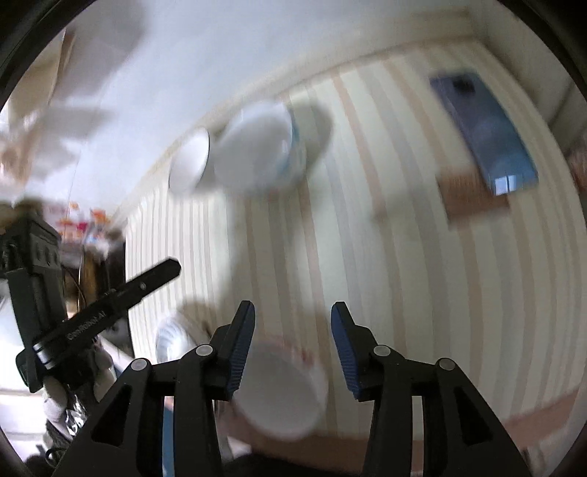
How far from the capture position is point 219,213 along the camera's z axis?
33.3 centimetres

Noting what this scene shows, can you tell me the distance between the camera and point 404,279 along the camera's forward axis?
193 millimetres

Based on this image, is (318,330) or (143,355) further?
(143,355)

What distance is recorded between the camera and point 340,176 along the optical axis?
0.771 ft

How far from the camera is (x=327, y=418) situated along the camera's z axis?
0.215 m

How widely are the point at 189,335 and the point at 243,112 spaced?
30.6cm

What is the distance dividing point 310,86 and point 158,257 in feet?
1.447

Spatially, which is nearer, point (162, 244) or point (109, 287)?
point (162, 244)

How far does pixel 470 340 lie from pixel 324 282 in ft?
0.540

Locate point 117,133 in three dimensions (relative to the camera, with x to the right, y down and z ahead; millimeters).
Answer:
(-310, -204, 272)

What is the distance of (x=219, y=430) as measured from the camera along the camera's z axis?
1.024 feet

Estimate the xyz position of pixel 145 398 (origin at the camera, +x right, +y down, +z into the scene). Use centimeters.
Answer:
(-4.6, 4.7, 4.8)

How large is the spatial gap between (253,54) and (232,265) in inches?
11.63

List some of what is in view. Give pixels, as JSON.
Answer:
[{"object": "smaller bowl", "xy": [282, 389]}]

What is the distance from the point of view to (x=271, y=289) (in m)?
0.270

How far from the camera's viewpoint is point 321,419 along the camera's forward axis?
0.715ft

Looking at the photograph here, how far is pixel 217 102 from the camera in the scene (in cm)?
29.1

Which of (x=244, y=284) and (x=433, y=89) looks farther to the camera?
(x=244, y=284)
